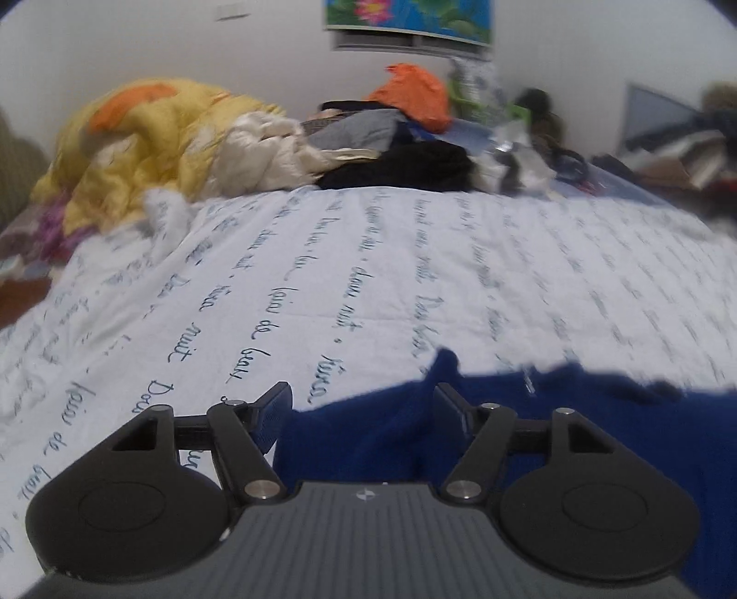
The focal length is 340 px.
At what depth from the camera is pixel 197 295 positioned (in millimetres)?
312

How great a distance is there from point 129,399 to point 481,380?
0.866 ft

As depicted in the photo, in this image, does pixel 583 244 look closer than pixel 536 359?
No

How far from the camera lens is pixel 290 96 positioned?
5.435ft

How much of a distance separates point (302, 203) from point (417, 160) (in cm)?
23.9

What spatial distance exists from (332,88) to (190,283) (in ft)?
6.162

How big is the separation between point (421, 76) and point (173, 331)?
1.387 metres

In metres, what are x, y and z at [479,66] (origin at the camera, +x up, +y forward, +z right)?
(1.630, 1.781, 0.770)

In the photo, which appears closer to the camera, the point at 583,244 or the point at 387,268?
the point at 387,268

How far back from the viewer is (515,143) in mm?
607

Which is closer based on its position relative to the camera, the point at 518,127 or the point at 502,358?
the point at 502,358

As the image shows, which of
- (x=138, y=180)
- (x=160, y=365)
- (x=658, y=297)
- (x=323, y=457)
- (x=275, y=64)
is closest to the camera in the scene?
(x=323, y=457)

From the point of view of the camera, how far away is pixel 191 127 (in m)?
0.559

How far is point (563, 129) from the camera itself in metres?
2.036

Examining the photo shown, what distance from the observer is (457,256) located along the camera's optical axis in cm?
36.6

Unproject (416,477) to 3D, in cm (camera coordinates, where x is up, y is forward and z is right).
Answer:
(-9.2, 17.2, 2.8)

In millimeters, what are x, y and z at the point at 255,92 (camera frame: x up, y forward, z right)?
(1208, 1570, -608)

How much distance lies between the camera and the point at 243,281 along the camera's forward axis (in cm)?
33.5

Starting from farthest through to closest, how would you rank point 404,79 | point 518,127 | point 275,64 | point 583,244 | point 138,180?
point 275,64 → point 404,79 → point 518,127 → point 138,180 → point 583,244

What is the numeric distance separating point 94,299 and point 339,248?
0.960 feet

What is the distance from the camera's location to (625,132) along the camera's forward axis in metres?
1.549

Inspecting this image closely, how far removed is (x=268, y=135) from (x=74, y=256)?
39.5 centimetres

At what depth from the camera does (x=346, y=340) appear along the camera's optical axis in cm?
26.8
